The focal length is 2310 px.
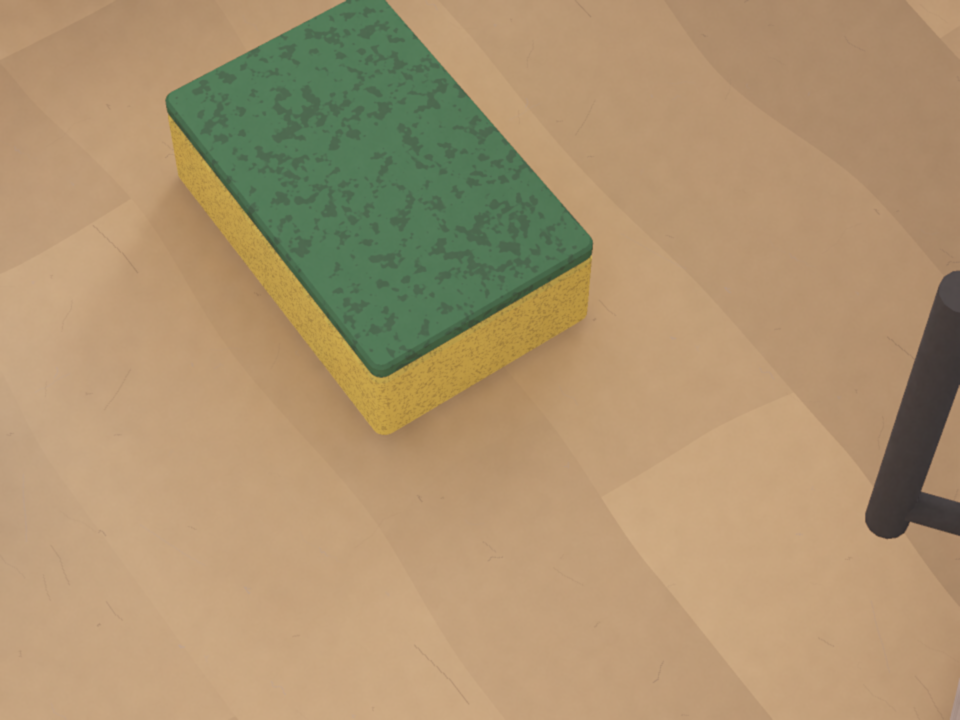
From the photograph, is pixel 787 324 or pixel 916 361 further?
pixel 787 324

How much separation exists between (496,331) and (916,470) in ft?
0.46

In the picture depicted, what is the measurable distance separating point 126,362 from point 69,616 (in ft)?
0.26

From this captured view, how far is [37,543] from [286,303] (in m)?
0.10

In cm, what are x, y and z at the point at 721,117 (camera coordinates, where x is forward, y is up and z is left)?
(69.7, 7.3, -7.3)

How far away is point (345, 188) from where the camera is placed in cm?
63.6

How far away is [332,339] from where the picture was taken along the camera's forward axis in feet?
2.06

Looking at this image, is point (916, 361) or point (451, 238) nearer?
point (916, 361)

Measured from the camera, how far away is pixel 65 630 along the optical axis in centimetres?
60.8

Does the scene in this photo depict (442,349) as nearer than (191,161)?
Yes

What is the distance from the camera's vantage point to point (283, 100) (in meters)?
0.65

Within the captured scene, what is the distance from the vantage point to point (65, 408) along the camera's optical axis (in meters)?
0.64

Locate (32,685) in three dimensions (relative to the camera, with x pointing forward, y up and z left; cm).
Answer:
(60.0, -8.4, 11.6)

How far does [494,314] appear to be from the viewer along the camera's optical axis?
2.046ft

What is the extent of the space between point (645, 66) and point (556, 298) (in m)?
0.10

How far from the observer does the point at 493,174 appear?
63.9 centimetres

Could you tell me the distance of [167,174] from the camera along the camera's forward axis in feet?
2.25

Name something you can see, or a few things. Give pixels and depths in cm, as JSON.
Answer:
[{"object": "sponge", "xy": [380, 209], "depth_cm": 63.3}]
